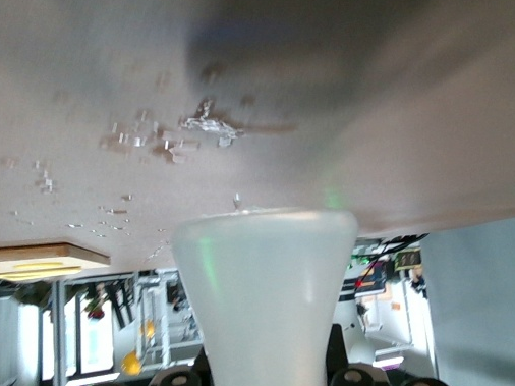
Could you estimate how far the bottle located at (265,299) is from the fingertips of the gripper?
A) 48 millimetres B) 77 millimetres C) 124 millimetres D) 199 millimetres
A
